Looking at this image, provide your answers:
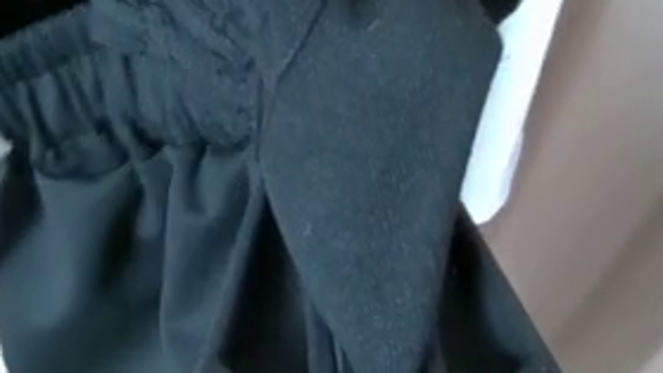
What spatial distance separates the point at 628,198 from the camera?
0.76 metres

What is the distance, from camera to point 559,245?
88.8 centimetres

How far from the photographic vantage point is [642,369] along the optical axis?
89.4 cm

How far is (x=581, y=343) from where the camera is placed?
3.154 ft

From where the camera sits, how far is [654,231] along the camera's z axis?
761 millimetres

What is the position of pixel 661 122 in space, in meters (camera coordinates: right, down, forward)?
(0.287, -0.056, 0.682)

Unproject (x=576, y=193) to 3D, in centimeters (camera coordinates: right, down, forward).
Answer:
(25.5, 0.7, 81.8)

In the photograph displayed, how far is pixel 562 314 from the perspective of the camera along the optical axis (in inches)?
37.74

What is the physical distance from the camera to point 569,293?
0.92 meters

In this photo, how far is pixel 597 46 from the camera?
68.8cm

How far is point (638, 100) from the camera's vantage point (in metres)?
0.69
